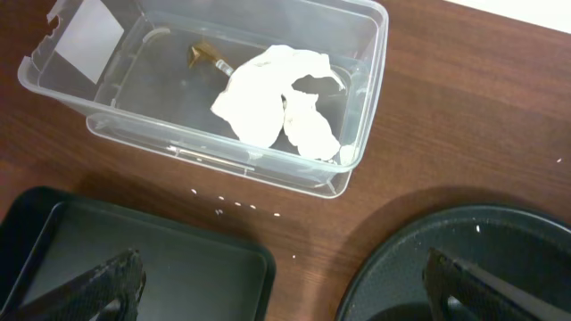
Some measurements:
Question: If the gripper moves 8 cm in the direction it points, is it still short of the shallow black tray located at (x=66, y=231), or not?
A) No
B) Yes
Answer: B)

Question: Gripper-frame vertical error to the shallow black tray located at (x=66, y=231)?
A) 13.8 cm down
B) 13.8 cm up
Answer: A)

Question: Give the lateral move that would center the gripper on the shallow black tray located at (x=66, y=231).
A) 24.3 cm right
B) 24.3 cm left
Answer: B)

